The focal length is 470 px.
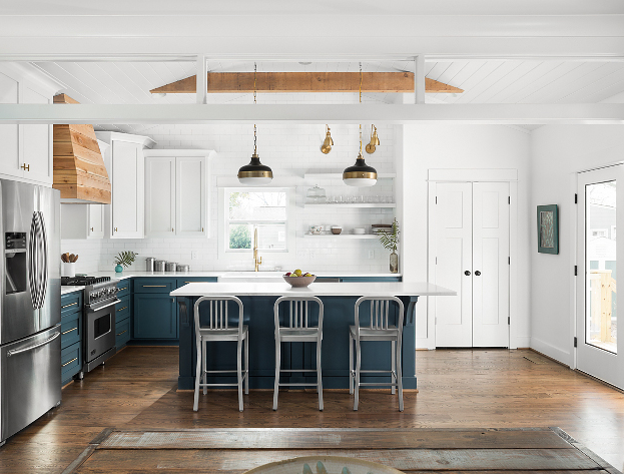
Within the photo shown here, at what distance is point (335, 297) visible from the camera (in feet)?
14.4

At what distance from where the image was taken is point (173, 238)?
6.76 metres

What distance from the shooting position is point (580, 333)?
16.3 ft

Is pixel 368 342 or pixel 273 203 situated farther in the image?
pixel 273 203

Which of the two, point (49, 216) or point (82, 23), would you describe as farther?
point (49, 216)

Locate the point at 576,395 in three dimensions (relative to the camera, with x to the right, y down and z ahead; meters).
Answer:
(2.36, 1.41, 4.18)

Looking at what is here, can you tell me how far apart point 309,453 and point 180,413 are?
2.81 meters

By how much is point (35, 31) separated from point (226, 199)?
4.19 meters

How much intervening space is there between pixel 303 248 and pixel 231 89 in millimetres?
2602

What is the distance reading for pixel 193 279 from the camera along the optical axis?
630cm

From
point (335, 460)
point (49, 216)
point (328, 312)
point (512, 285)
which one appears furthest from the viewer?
point (512, 285)

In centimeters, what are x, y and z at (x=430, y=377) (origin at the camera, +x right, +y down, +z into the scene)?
(120, 142, 478)

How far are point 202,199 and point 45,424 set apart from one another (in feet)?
11.7

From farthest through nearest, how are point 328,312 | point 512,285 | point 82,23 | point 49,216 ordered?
point 512,285
point 328,312
point 49,216
point 82,23

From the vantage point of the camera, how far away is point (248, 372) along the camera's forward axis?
14.3ft

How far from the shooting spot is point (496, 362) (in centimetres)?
539

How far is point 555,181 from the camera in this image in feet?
18.0

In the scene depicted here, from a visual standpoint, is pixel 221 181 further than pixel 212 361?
Yes

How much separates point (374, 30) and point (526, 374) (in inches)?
150

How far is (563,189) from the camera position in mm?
5311

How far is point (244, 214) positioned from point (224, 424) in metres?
3.94

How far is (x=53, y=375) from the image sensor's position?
3.74 m

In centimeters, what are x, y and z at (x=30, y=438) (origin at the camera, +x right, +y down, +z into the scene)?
(-195, 140, 330)
